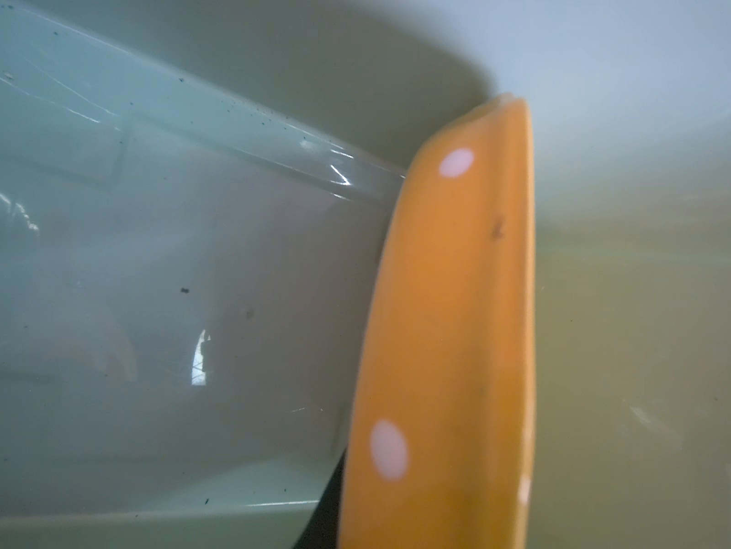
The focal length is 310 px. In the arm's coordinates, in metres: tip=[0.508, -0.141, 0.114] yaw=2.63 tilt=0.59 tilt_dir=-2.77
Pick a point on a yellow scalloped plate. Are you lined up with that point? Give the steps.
Yellow scalloped plate: at (440, 447)
Where the gripper would land: (335, 359)
Offset right in the image: about -0.004 m
Offset up in the image: about 0.017 m, after correcting for the viewing angle (in raw pixels, the point is below the landing spot)
Image right, in the arm's axes = (cos(yaw), sin(yaw)) = (cos(2.63), sin(2.63)) = (-0.872, 0.490)
Image up, in the arm's axes = (-sin(yaw), cos(yaw)) = (-0.490, -0.872)
Move = offset right * image right + offset up * image up = -0.004 * (-0.872, 0.490) + 0.017 * (-0.490, -0.872) = (-0.005, -0.017) m
Target = tip + move = (0.508, -0.141) + (-0.005, -0.017) = (0.503, -0.158) m
Distance to move = sqrt((-0.005)^2 + (-0.017)^2) = 0.018 m
Lined up (within 0.02 m)? 0.018 < 0.02, so yes
